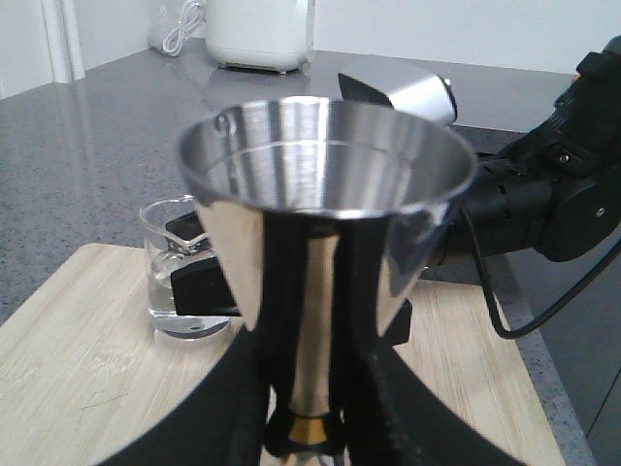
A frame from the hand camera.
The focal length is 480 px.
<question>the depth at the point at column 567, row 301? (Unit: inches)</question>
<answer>10.7 in</answer>
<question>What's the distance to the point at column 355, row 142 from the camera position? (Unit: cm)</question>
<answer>10.2 cm</answer>
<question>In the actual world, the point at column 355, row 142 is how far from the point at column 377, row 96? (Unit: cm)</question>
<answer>11.6 cm</answer>
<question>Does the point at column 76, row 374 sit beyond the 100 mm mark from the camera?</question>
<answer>yes</answer>
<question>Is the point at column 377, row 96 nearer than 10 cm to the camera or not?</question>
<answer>no</answer>
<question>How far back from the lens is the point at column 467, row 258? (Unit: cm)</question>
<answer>27.6 cm</answer>
